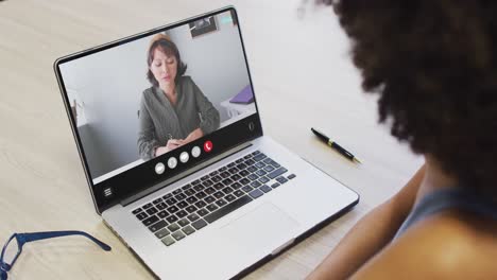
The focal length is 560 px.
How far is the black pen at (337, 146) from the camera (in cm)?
96.8
